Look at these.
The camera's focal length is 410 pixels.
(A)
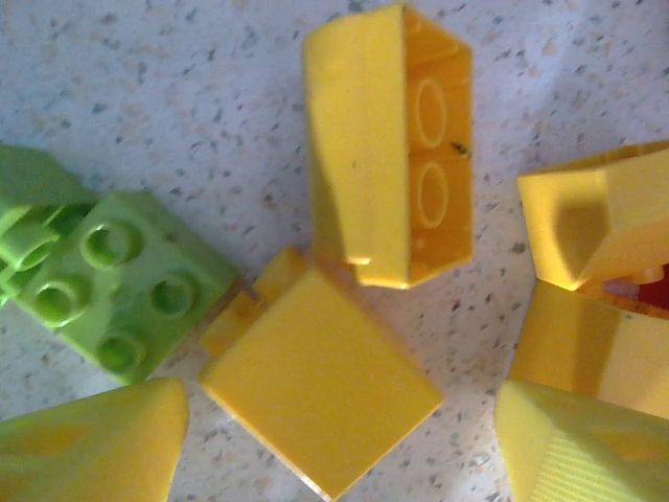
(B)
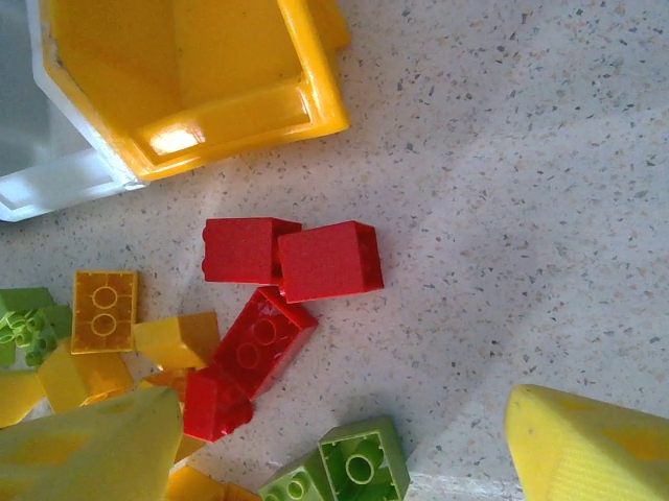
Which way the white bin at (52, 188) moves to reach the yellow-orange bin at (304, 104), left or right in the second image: right.
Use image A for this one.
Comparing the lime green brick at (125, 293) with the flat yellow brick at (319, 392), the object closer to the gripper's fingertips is the flat yellow brick.
